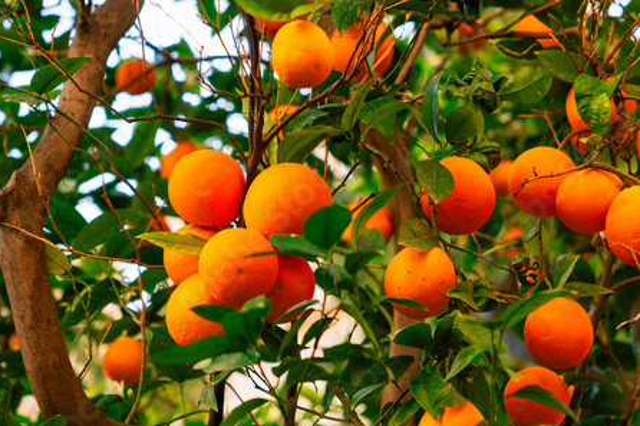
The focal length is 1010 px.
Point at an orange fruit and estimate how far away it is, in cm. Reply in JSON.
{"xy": [284, 198], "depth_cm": 88.4}
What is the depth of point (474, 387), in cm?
102.3
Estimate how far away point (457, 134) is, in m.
1.017
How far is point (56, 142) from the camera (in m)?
1.162
